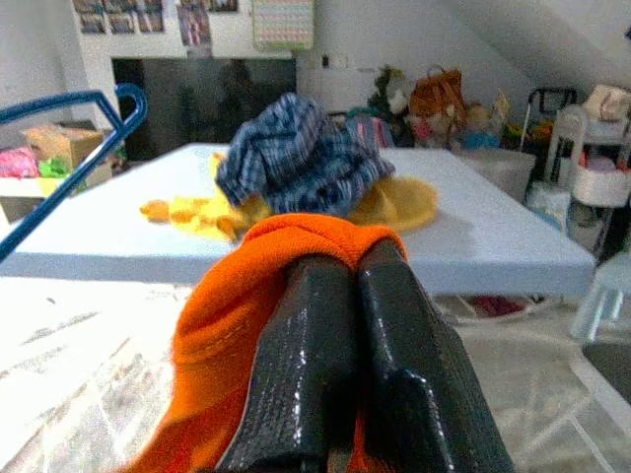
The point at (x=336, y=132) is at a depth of 19.3 in.
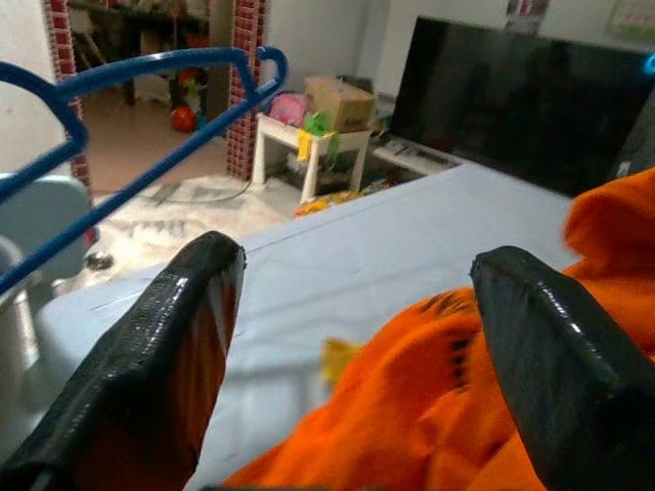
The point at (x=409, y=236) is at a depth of 17.8 in.
